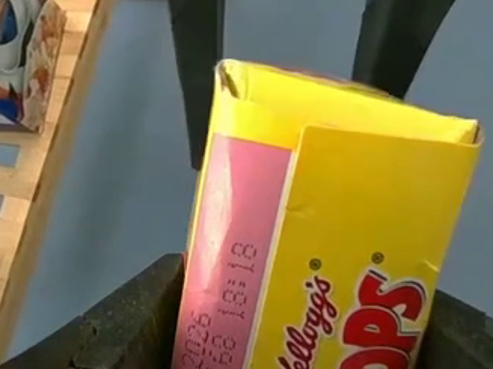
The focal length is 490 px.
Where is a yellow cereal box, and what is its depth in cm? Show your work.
Location: (342, 261)
Endpoints: (186, 255), (432, 298)
Apparent span = √((432 − 186)² + (298 − 255)²) = 250 px
Physical span ≈ 3.8 cm
Depth = focal length × physical span / apparent span = 490 × 3.8 / 250 = 7.4 cm
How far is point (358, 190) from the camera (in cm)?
6.8
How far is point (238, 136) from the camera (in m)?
0.07
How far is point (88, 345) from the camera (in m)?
0.07
